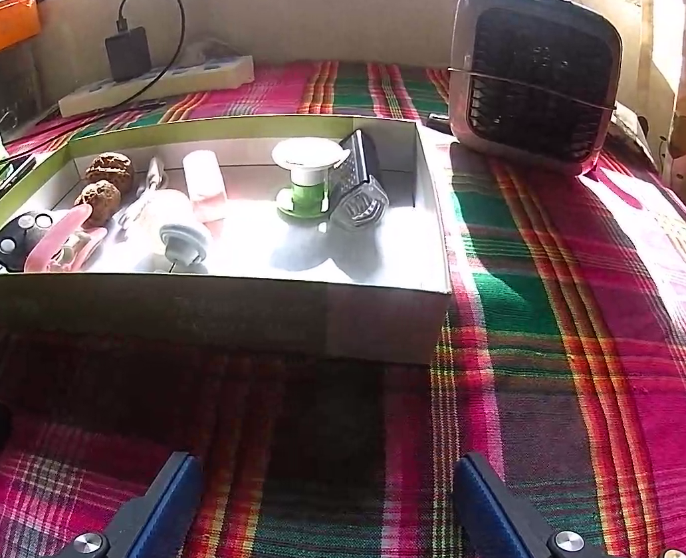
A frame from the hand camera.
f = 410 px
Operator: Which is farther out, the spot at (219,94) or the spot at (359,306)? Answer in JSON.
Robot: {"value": "spot at (219,94)"}
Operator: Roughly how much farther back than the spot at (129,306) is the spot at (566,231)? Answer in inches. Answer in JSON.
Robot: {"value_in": 3.2}
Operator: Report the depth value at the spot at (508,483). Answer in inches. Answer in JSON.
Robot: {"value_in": 4.3}
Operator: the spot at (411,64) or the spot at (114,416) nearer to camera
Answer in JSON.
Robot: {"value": "spot at (114,416)"}
